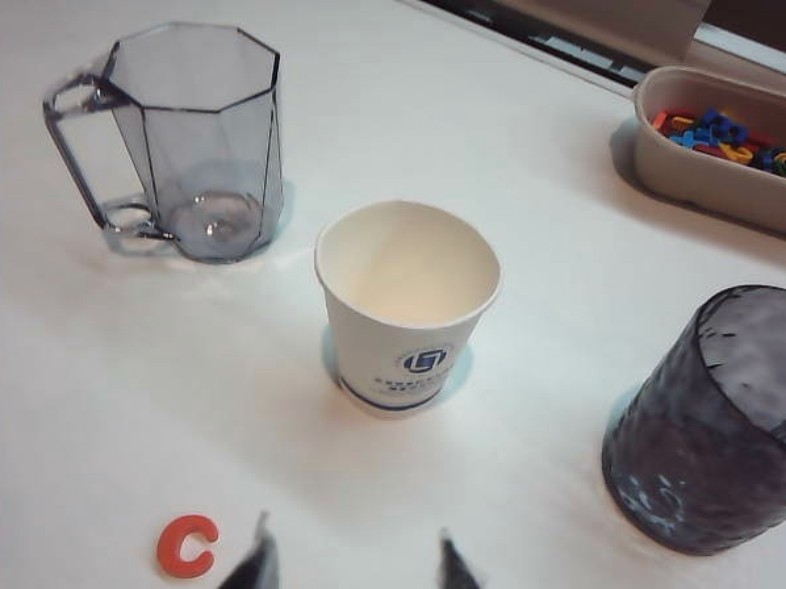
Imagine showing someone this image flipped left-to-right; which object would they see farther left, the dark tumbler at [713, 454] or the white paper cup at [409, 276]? the dark tumbler
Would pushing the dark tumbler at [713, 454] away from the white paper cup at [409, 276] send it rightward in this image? yes
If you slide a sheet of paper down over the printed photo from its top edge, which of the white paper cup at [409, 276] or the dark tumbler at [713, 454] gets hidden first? the white paper cup
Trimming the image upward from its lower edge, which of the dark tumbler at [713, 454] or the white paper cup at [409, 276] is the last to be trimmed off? the white paper cup
